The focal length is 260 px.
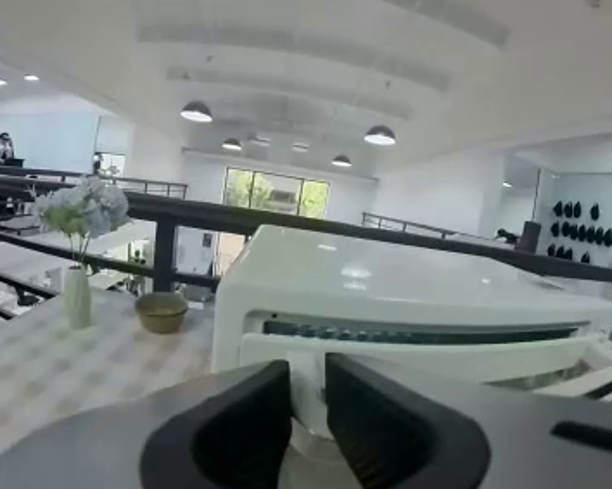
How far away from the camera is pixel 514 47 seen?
227.4 cm

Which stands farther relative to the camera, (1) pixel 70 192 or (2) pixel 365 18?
(2) pixel 365 18

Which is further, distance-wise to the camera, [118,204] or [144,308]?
[144,308]

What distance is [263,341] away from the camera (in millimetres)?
127

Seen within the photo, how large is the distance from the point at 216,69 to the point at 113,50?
190.5 cm

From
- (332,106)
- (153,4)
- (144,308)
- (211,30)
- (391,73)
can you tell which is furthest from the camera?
(332,106)

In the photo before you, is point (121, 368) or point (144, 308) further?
point (144, 308)

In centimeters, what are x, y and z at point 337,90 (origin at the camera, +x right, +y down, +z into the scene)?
(64.1, -301.0, 457.8)

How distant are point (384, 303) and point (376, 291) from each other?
1.1cm

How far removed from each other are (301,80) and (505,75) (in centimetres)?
344.6

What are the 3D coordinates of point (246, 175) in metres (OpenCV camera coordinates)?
(-1.405, -1.622, 5.882)

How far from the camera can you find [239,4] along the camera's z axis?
103.84 inches

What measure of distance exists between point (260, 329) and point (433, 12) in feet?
12.657

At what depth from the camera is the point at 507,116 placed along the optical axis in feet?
8.662

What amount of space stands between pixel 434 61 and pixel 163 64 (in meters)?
4.872

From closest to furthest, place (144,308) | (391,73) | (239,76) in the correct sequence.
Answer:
(144,308) → (391,73) → (239,76)

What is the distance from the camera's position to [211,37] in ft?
10.687

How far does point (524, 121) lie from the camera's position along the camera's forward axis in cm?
238.1

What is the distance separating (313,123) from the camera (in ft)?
18.775

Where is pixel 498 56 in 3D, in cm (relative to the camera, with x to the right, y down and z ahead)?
(274.6, -259.7, 263.6)

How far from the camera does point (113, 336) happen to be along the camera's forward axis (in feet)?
1.432

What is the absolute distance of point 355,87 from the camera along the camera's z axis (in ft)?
14.307

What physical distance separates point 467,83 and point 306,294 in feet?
16.174
